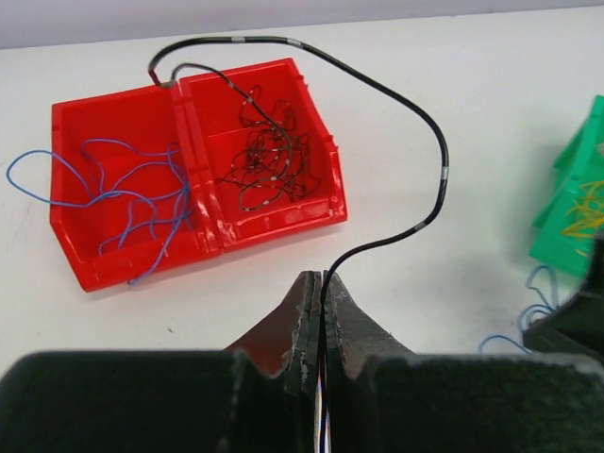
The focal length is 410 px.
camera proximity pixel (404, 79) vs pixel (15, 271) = pixel (15, 271)
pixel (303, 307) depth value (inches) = 4.1
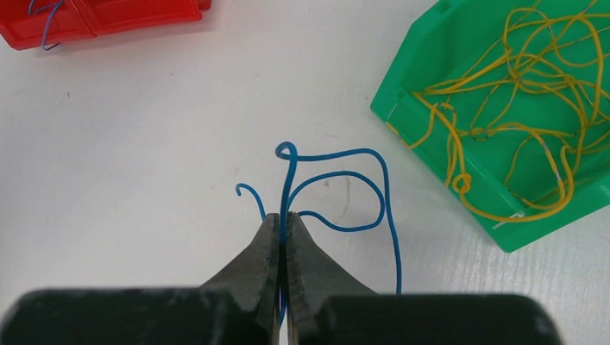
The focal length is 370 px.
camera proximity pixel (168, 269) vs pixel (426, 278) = pixel (426, 278)
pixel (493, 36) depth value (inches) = 9.7
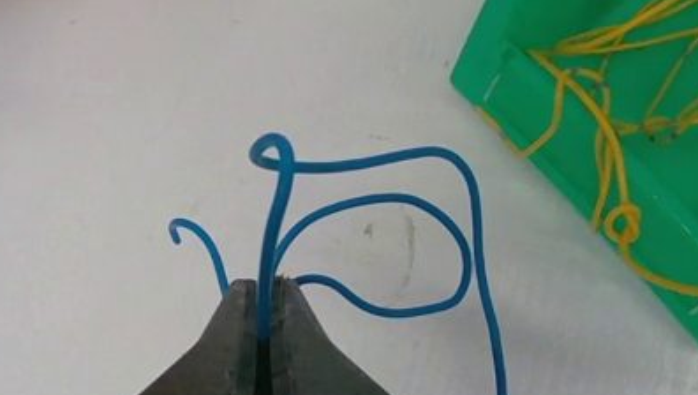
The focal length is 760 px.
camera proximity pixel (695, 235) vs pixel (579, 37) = pixel (695, 235)
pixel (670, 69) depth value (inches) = 10.5
